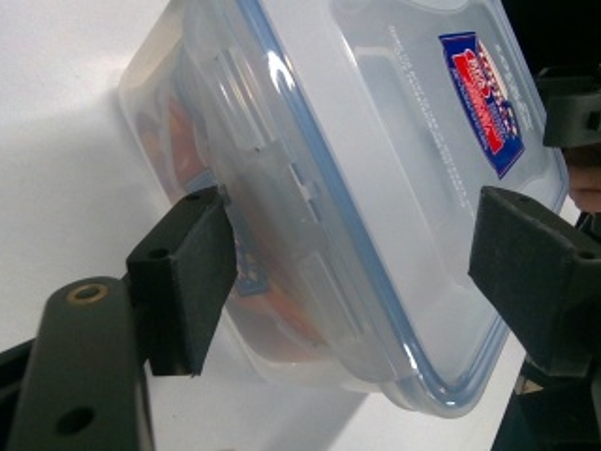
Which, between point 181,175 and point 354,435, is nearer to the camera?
point 181,175

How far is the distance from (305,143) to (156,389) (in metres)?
0.081

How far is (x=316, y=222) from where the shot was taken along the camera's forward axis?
0.078m

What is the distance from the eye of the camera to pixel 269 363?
13.2 centimetres

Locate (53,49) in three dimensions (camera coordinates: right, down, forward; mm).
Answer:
(-70, -50, 121)

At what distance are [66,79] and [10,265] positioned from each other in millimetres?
56

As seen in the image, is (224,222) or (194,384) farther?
(194,384)

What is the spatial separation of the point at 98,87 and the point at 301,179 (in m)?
0.086

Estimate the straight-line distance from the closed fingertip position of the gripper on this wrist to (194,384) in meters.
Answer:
0.067

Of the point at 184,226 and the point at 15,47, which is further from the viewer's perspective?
the point at 15,47

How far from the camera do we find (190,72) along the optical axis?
0.084m

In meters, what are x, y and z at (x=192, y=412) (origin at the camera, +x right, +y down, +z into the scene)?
(-0.030, 0.053, 0.116)

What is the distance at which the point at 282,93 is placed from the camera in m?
0.072

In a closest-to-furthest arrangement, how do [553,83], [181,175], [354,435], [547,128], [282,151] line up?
[282,151] → [181,175] → [354,435] → [547,128] → [553,83]

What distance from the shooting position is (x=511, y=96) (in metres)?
0.165

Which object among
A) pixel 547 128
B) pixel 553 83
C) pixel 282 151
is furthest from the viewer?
pixel 553 83

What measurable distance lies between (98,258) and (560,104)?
7.69 inches

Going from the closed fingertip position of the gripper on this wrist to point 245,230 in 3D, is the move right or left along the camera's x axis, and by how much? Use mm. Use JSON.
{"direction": "left", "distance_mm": 25}

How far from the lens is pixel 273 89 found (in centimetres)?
7.2

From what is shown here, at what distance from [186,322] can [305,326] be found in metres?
0.035

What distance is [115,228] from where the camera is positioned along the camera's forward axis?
0.386ft

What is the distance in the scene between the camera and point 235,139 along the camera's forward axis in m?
0.082

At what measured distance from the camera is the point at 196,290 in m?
0.079

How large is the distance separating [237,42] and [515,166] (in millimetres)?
118

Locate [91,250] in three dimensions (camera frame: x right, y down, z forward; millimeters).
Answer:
(-55, 7, 112)

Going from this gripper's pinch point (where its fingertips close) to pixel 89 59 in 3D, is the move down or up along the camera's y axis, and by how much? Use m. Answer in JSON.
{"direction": "up", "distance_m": 0.046}

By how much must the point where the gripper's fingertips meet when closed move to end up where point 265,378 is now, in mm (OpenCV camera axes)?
(-23, 55, 27)
